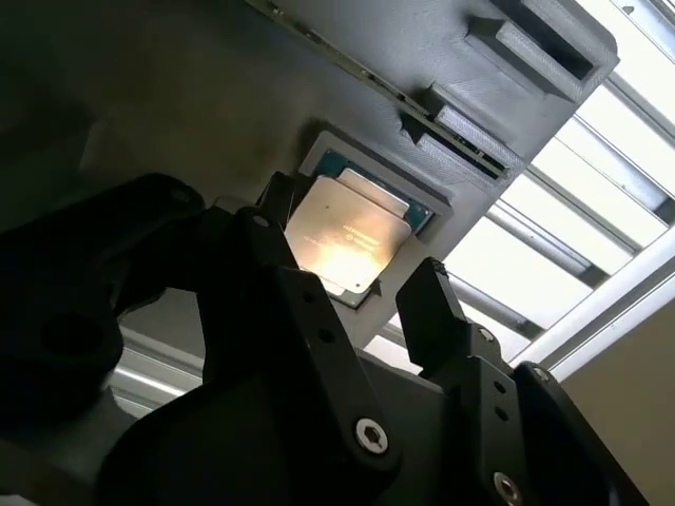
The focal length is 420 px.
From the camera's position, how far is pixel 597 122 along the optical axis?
158 millimetres

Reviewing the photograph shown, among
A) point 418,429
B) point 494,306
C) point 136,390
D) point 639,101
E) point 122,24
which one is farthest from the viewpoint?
point 136,390

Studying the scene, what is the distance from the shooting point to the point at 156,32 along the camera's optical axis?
133mm

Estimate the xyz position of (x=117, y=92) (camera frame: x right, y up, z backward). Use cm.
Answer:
(-7.5, 5.5, -14.2)

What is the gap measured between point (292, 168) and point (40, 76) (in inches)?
3.53

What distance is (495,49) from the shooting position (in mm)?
129

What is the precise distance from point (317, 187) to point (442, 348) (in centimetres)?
6.8

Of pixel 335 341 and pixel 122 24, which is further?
pixel 122 24

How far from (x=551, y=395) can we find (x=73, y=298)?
10.4cm

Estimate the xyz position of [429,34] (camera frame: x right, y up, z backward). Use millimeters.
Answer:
(30, 70, -134)

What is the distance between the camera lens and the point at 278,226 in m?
0.115

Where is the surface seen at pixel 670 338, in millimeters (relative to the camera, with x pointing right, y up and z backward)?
(241, -63, -298)

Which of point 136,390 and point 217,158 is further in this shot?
point 136,390

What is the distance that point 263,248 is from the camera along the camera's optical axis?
103 millimetres

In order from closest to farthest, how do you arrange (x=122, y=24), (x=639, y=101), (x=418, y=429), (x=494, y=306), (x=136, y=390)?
(x=418, y=429) < (x=122, y=24) < (x=639, y=101) < (x=494, y=306) < (x=136, y=390)

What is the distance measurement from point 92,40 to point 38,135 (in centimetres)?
4.2

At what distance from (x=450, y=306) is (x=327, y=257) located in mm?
53

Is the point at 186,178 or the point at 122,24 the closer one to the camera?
the point at 122,24

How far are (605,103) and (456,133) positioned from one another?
71 mm

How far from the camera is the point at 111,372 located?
2.40 inches

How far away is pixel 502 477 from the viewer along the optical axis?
0.223 feet

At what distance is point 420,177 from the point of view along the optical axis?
0.158m

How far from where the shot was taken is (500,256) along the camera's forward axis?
189 mm
